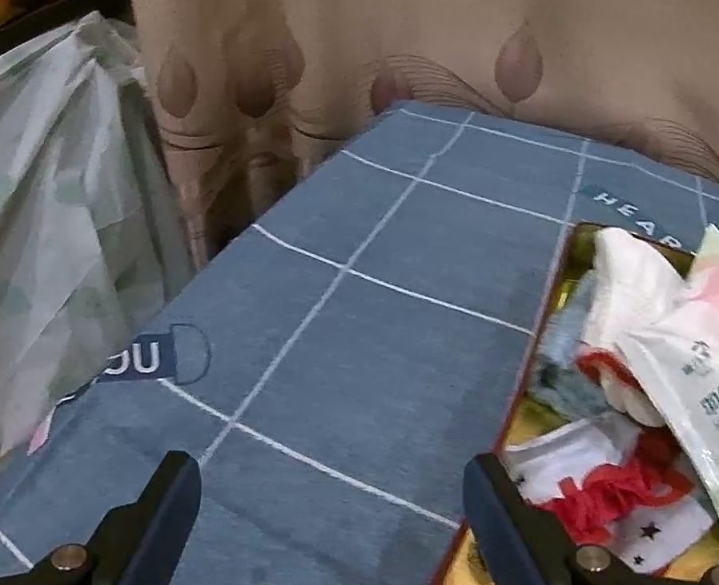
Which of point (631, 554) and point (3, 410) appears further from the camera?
point (3, 410)

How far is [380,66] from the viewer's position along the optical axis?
20.57 inches

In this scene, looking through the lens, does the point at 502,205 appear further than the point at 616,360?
Yes

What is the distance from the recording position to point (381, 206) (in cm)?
36.4

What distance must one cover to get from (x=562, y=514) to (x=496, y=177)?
0.982ft

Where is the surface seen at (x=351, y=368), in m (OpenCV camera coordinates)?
(-0.004, 0.040, 0.259)

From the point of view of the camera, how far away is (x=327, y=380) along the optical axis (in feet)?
0.833

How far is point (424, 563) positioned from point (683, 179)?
16.75 inches

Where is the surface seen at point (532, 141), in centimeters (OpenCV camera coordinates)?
(16.9, -14.8, 44.3)

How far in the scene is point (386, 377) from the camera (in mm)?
254

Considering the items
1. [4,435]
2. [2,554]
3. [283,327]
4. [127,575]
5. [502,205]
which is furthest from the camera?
[4,435]

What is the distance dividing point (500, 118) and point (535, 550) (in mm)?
480

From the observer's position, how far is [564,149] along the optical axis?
433mm

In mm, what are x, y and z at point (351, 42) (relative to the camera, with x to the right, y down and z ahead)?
(-6, -276, 494)

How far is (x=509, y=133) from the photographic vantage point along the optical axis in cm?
45.7

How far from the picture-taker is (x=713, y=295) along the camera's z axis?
181 mm

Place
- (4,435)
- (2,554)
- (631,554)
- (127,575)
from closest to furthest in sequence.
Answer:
(127,575), (631,554), (2,554), (4,435)

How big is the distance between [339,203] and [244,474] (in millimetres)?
215

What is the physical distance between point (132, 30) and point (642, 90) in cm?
65.9

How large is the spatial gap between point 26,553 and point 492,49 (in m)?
0.552

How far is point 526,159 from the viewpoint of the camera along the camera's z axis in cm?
42.0

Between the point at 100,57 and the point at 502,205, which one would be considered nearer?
the point at 502,205

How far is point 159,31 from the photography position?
0.449 m
